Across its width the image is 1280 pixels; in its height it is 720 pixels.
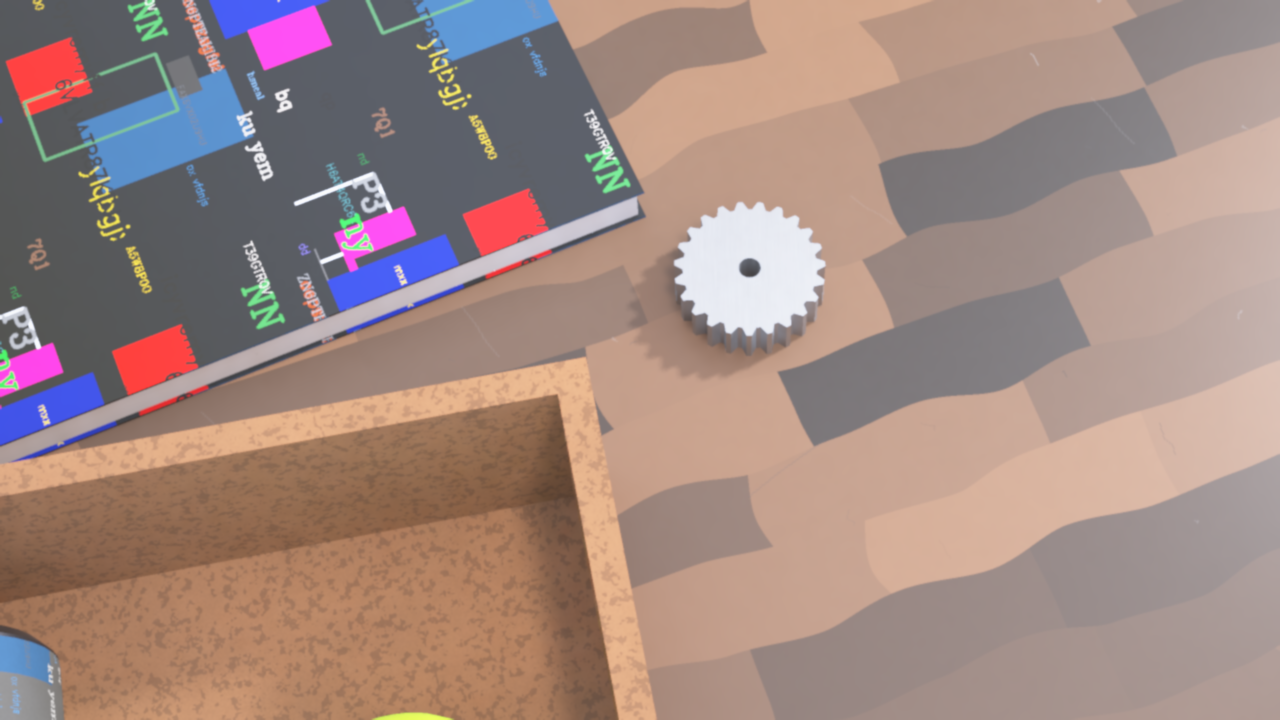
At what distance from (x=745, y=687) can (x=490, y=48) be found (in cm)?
22.1

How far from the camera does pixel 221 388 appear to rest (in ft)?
2.273

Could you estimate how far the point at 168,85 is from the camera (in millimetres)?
722

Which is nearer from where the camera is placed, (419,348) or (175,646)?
(175,646)

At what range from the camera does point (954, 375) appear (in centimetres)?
68.6

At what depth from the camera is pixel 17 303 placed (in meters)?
0.690

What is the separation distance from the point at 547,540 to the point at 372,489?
57mm

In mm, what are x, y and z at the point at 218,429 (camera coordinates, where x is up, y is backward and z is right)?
(-18, -604, -112)

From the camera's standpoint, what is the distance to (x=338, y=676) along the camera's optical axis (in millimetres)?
649

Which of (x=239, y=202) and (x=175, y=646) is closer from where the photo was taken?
(x=175, y=646)

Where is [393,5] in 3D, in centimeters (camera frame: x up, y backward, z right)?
(11.4, -73.2, -7.9)

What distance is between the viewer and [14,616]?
0.660 meters

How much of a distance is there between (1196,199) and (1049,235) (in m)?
0.048

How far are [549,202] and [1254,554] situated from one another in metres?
0.234

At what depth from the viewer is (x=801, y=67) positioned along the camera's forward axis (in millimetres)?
735

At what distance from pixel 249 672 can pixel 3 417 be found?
0.108m

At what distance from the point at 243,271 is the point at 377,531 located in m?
0.092

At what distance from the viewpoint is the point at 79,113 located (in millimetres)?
718

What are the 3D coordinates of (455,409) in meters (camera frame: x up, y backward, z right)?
(-0.013, -0.604, -0.049)

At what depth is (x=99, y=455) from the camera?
1.975 feet
